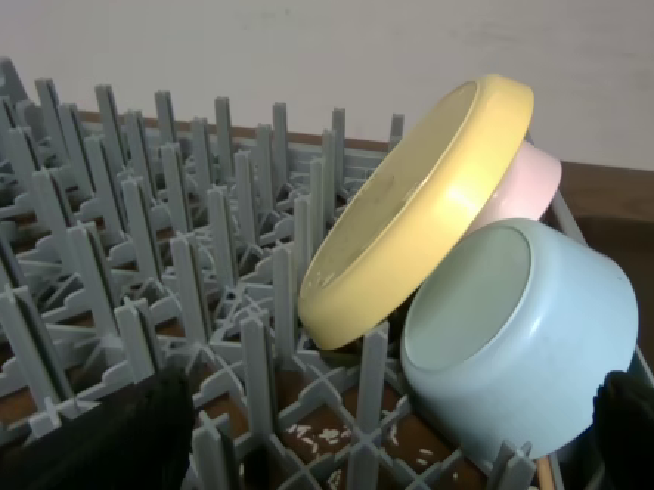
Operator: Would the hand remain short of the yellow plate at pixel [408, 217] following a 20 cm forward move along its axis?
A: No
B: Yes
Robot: A: No
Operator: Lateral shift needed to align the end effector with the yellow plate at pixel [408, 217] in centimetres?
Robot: right 0.5 cm
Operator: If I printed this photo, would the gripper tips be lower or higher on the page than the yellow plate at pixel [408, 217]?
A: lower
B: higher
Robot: A: lower
